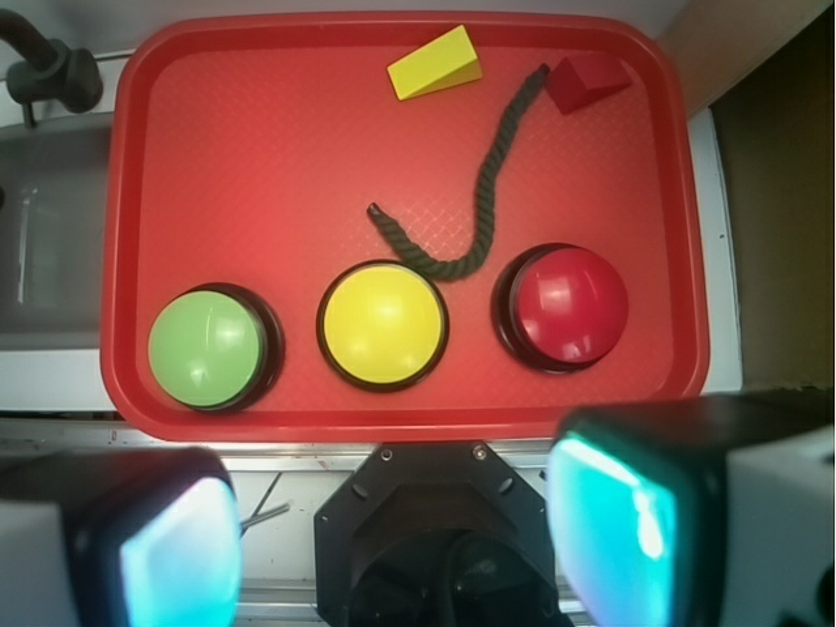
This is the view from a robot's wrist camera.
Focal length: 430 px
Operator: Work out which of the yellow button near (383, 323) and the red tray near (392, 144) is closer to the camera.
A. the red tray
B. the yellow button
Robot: B
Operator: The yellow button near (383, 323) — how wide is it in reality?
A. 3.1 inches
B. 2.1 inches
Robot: A
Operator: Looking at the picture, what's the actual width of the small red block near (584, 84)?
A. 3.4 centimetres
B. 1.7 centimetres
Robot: A
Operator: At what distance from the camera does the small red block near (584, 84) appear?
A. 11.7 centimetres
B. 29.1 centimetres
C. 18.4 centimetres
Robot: B
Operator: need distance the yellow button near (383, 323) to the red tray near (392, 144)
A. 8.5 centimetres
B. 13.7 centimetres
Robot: B
